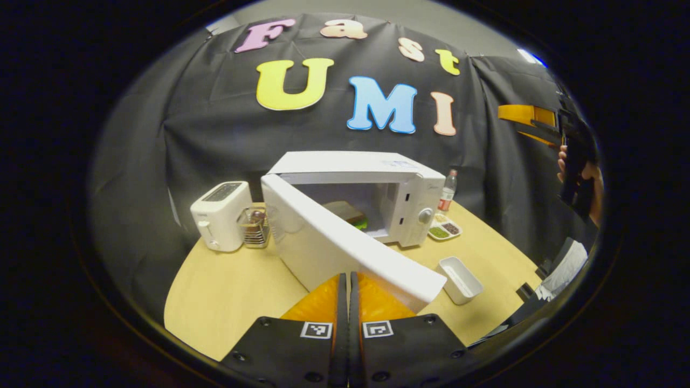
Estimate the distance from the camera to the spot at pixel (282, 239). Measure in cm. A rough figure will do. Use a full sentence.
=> Seen from the camera, the spot at pixel (282, 239) lies at a depth of 32 cm.
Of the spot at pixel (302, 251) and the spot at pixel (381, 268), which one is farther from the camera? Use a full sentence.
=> Of the two, the spot at pixel (381, 268) and the spot at pixel (302, 251), the farther is the spot at pixel (302, 251).
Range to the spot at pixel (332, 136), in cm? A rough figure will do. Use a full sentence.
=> In this image, the depth of the spot at pixel (332, 136) is roughly 70 cm.
